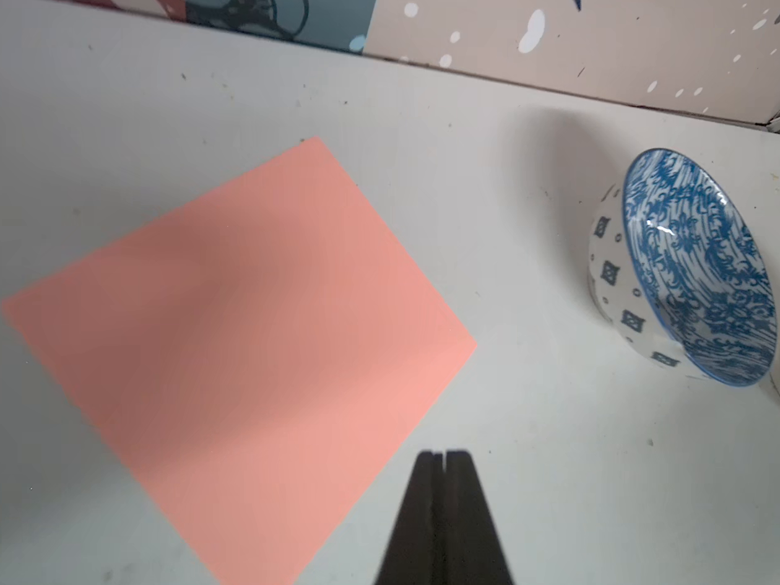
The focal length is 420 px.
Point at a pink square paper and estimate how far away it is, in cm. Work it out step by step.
Pixel: (242, 359)
Edge pixels: (155, 220), (368, 486)
Span in the image = √((368 - 155)² + (486 - 220)²) = 341 px
Real span ≈ 11.9 cm
Depth = focal length × real span / span in the image = 420 × 11.9 / 341 = 14.7 cm
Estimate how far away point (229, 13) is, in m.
0.204
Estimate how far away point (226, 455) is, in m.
0.136
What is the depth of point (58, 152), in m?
0.143
